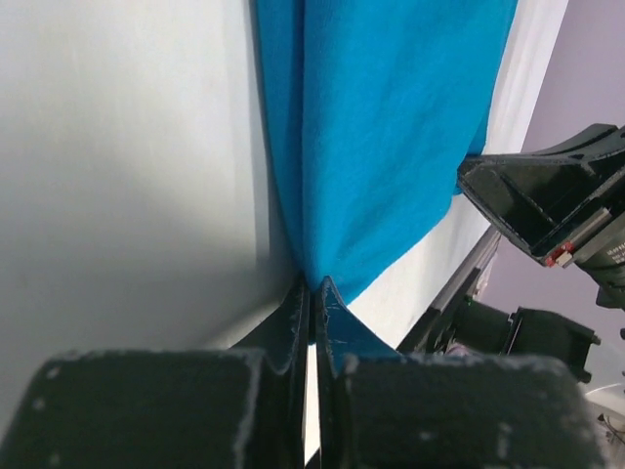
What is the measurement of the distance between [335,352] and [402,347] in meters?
0.308

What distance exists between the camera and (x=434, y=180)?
7.91 inches

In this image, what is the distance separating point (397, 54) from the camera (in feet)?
0.418

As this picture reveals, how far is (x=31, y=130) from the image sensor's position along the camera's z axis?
2.46 inches

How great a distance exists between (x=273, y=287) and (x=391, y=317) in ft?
0.558

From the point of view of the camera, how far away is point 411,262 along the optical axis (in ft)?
0.939

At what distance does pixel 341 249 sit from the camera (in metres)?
0.143

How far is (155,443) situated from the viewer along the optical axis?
0.030 metres

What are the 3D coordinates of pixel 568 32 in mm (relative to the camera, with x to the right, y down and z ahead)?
(385, -312, 576)

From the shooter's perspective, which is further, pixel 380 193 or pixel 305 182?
pixel 380 193

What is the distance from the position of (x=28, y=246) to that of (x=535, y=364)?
0.260 ft

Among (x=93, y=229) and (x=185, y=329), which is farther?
(x=185, y=329)

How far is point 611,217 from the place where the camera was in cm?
24.5

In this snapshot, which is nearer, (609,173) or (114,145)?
(114,145)

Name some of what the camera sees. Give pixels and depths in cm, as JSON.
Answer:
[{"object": "cloth", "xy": [391, 137], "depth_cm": 14.5}]

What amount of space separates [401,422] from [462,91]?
190 mm

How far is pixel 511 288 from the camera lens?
768 mm

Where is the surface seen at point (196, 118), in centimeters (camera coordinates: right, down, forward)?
(-2.7, -2.7, 8.8)
